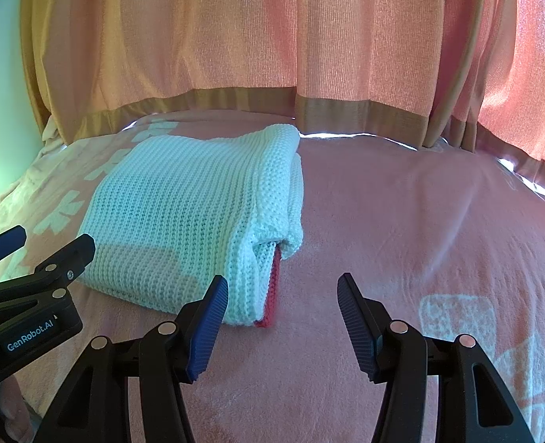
Input: the bed near (420, 231) further from lens than the spot at pixel (346, 89)
Yes or no?
Output: No.
Input: Depth to the spot at pixel (257, 50), please. Roughly is fine.
Output: About 15in.
Input: Of the spot at pixel (467, 85) and the spot at pixel (339, 368), which has the smaller depth?
Output: The spot at pixel (339, 368).
